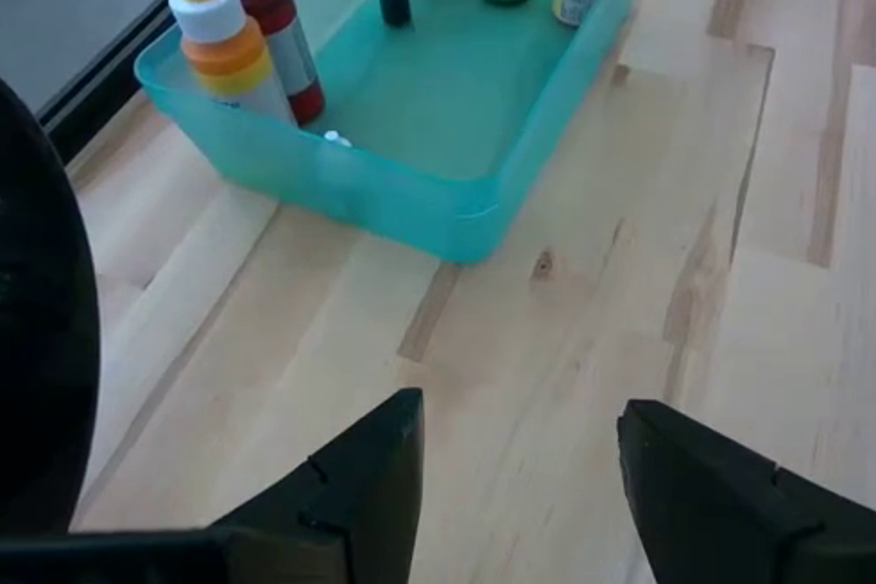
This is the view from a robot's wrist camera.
Taken left-right from the claw, the white round cap at (212, 20) is located 11.8 cm to the left.
Ignoring sideways offset, the white round cap at (212, 20) is ahead of the fingertips along the tool axis by 16.6 cm.
